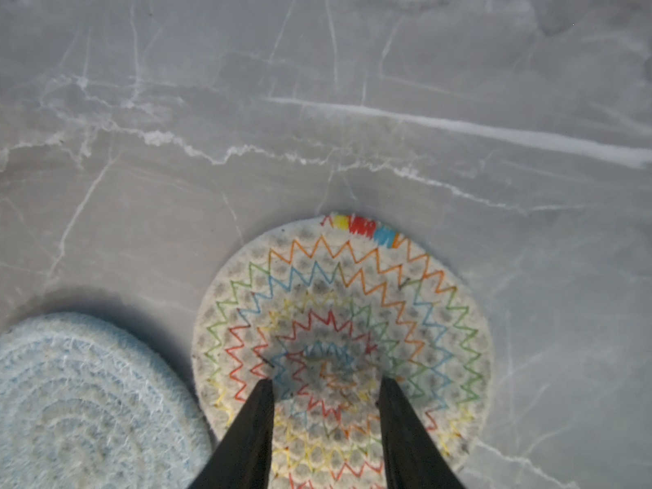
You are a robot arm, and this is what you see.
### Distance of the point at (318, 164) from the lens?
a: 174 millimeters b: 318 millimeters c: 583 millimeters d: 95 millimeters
d

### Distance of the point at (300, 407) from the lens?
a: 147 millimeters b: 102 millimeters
b

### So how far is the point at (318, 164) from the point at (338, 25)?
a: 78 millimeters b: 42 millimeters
b

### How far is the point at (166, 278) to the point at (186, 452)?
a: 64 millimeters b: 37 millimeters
a

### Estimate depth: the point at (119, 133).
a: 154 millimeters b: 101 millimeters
b

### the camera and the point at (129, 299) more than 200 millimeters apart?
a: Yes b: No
b

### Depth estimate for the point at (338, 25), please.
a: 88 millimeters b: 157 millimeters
a

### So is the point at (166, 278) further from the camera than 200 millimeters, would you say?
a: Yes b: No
b

